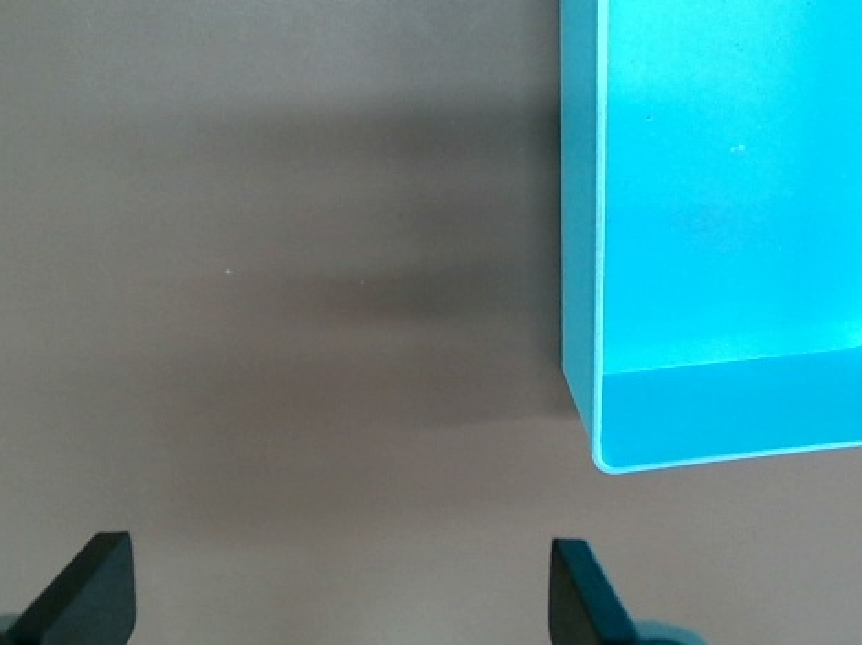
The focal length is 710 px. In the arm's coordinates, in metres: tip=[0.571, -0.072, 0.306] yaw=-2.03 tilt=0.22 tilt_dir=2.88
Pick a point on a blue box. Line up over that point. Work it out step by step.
Blue box: at (771, 11)
Going straight down, the gripper lands at: (351, 233)
Offset right in the picture ~ 0.256 m
Offset up in the picture ~ 0.131 m
Picture right, in the arm's axes = (cos(yaw), sin(yaw)) = (cos(-2.03), sin(-2.03)) = (-0.443, -0.896)
Picture up, in the arm's axes = (-sin(yaw), cos(yaw)) = (0.896, -0.443)
Move = offset right * picture right + offset up * picture up = 0.256 * (-0.443, -0.896) + 0.131 * (0.896, -0.443) = (0.004, -0.287) m
Goal = tip + move = (0.571, -0.072) + (0.004, -0.287) = (0.575, -0.359) m
Distance to move = sqrt(0.004**2 + (-0.287)**2) = 0.287 m
Lined up already (within 0.02 m)? 0.287 >= 0.02, so no
